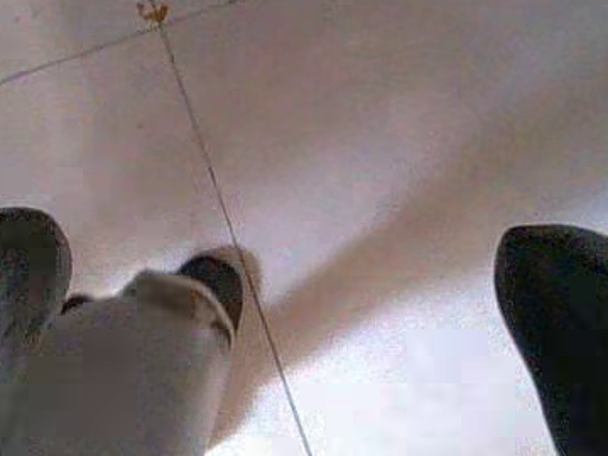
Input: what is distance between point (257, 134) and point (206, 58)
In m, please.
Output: 0.079m
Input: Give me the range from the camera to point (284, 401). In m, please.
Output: The camera is 0.615m from point (284, 401).
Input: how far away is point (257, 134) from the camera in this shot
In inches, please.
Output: Estimated at 23.3in.
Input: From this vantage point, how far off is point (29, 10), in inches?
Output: Point (29, 10) sits about 22.6in away.
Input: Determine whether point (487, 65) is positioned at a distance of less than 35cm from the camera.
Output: no
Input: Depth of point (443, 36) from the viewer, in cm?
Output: 59.7cm, roughly.
